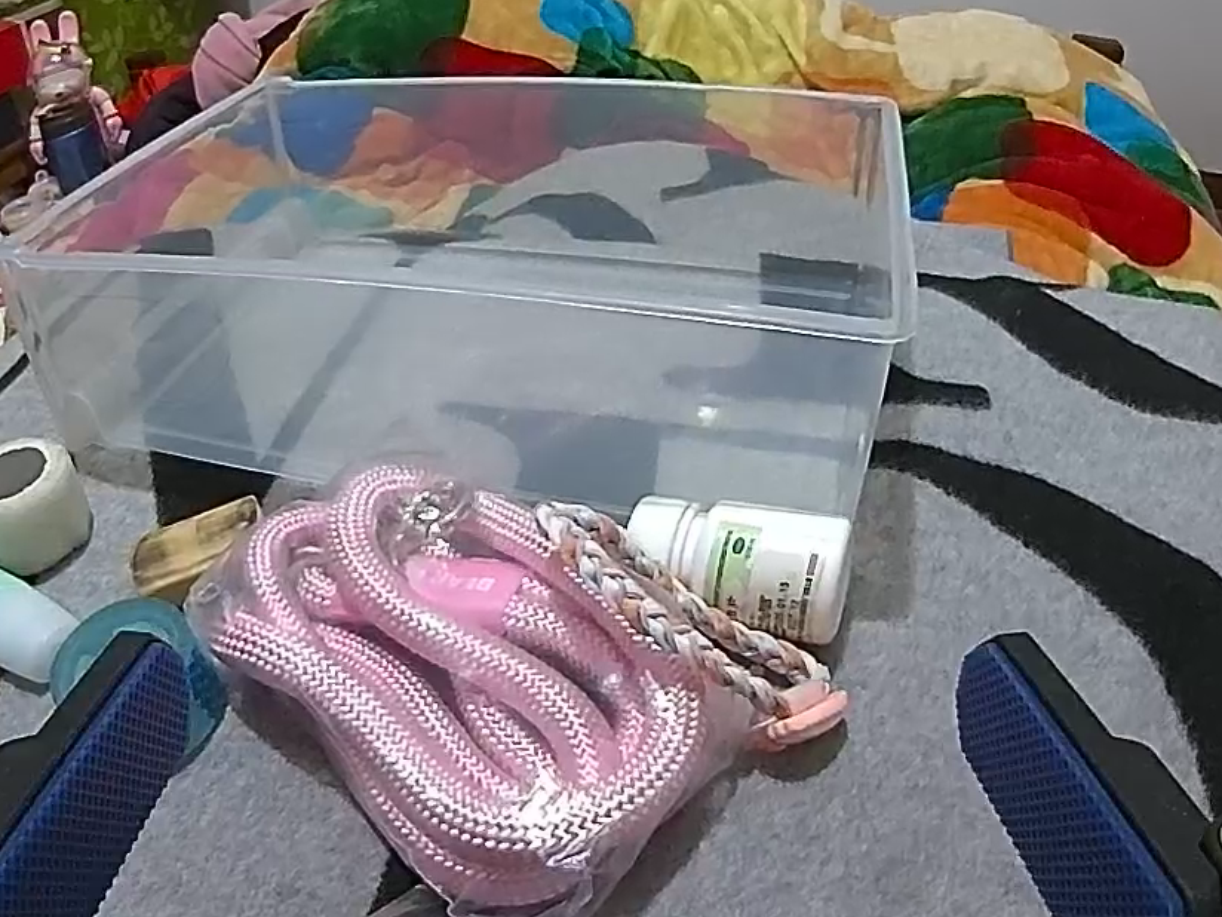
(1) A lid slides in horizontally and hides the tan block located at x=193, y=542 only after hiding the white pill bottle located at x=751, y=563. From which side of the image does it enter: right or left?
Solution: Right.
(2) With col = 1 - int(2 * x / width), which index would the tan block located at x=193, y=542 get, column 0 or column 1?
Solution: Column 1.
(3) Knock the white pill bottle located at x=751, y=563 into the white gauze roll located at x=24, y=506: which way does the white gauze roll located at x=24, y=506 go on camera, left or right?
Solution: Left.
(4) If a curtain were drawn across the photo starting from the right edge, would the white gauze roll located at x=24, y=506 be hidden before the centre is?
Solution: No.
